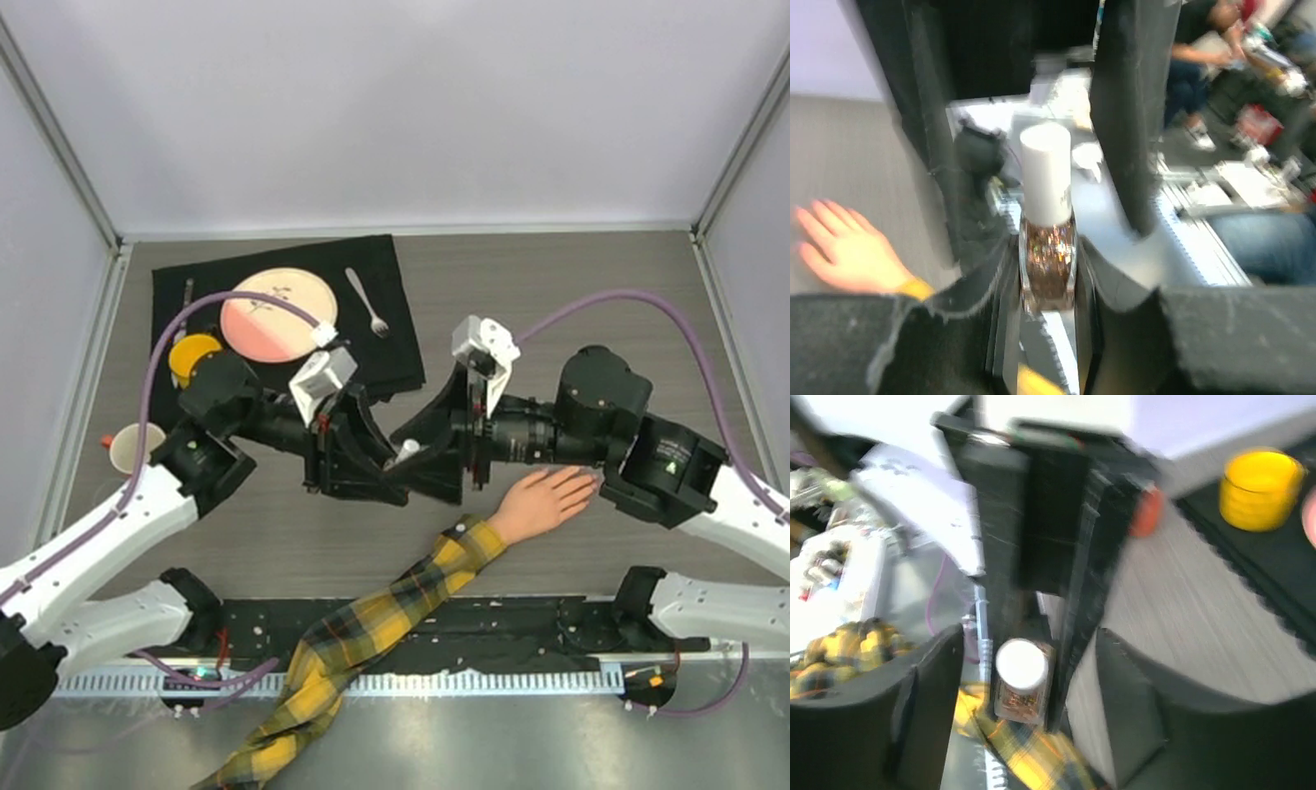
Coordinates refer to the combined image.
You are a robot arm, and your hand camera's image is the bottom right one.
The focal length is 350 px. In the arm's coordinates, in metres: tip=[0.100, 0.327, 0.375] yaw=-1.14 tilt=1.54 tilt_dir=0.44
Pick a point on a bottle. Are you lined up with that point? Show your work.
Bottle: pixel (1021, 665)
Going straight down, the gripper lands at: (1121, 780)
Offset right in the image ≈ 0.005 m (measured parallel to the ground, though from here the point appears left of the landing spot)
Offset up in the image ≈ -0.025 m (measured parallel to the ground, though from here the point appears above the landing spot)
Image right, in the arm's axes = (cos(yaw), sin(yaw)) = (cos(-1.14), sin(-1.14)) = (0.418, -0.909)
Image up, in the arm's axes = (-sin(yaw), cos(yaw)) = (0.909, 0.418)
Move = offset right × image right + offset up × image up = 0.005 × (0.418, -0.909) + (-0.025) × (0.909, 0.418) = (-0.021, -0.015) m
Goal = tip + move = (0.100, 0.327) + (-0.021, -0.015) = (0.079, 0.312) m
Distance to move = √((-0.021)² + (-0.015)²) = 0.026 m
Lined up (within 0.02 m)? 0.026 ≥ 0.02, so no
